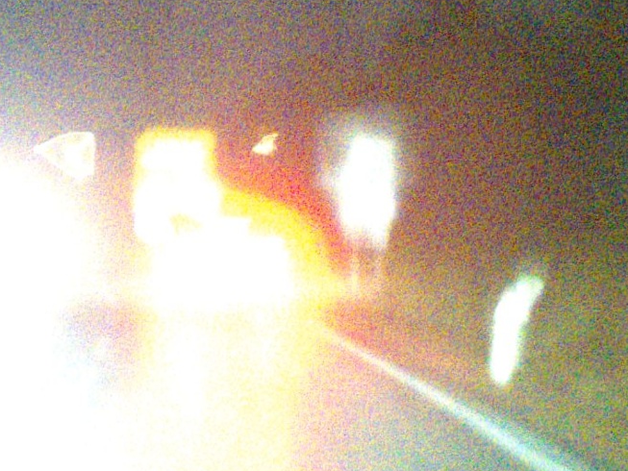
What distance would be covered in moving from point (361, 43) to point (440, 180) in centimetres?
352

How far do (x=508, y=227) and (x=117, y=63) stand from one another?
46.4 metres

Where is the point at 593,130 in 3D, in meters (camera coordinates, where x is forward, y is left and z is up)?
(32.03, -5.75, 2.07)

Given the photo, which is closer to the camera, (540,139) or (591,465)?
(591,465)

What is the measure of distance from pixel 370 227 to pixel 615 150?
710 cm

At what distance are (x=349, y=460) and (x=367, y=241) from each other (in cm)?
2569

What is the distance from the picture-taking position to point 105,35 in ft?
261

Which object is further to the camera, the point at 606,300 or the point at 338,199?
the point at 338,199

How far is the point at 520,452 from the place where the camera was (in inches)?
452

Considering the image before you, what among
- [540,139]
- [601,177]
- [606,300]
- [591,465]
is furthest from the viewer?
[540,139]

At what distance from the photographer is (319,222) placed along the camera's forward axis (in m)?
36.1

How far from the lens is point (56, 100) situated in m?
79.5

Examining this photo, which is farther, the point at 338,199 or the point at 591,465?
the point at 338,199

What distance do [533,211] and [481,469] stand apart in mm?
25546

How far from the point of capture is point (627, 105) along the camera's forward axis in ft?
90.7

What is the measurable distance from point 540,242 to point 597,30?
7.90 meters

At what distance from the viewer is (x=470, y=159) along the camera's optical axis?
118 ft

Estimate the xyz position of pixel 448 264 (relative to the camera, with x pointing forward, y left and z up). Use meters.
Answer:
(39.19, -3.40, -0.71)

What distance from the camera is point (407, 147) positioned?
36.1 metres

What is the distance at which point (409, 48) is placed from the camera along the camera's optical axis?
3590 cm

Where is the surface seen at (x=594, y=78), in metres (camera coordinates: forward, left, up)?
(27.76, -5.01, 2.66)

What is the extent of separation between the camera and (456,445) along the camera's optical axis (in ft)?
38.7

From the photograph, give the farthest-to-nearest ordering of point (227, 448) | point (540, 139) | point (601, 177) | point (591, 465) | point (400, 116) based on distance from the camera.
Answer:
point (540, 139) → point (400, 116) → point (601, 177) → point (227, 448) → point (591, 465)
